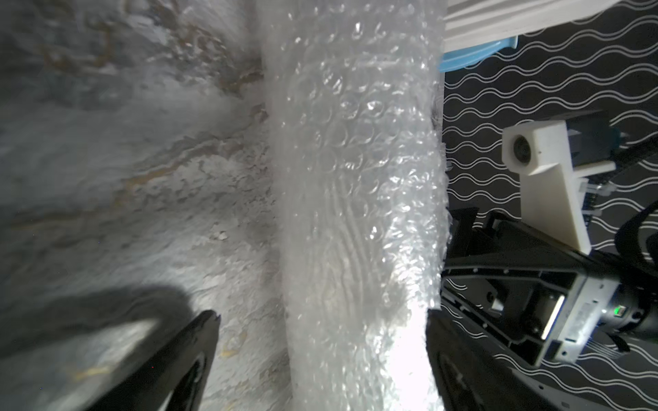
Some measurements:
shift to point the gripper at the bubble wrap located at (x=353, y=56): right: 11 millimeters and up: 93 millimeters
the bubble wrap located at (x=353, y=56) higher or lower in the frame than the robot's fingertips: higher
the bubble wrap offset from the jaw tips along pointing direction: 39 millimeters
